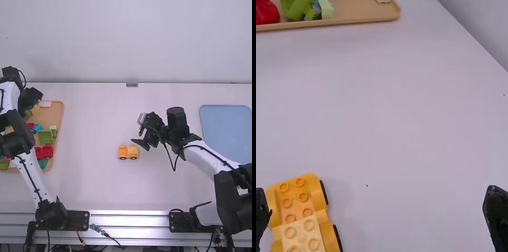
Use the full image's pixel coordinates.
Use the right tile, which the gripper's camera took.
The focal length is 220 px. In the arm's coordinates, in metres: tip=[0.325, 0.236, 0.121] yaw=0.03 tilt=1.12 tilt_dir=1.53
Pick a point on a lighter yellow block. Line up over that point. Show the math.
Lighter yellow block: pixel (302, 236)
Spot straight below the gripper: (353, 251)
Gap right in the picture: about -0.046 m
Gap up in the picture: about 0.005 m
Picture right, in the arm's axes = (cos(yaw), sin(yaw)) = (cos(0.03), sin(0.03)) = (1.000, 0.030)
Picture up, in the arm's axes = (-sin(yaw), cos(yaw)) = (-0.030, 1.000)
Move = gap right * picture right + gap up * picture up = -0.046 * (1.000, 0.030) + 0.005 * (-0.030, 1.000) = (-0.046, 0.004) m
Goal = tip + move = (0.325, 0.236) + (-0.046, 0.004) = (0.279, 0.240) m
Length of the move = sqrt((-0.046)^2 + 0.004^2) = 0.046 m
Lined up already (within 0.02 m)? 0.046 >= 0.02, so no
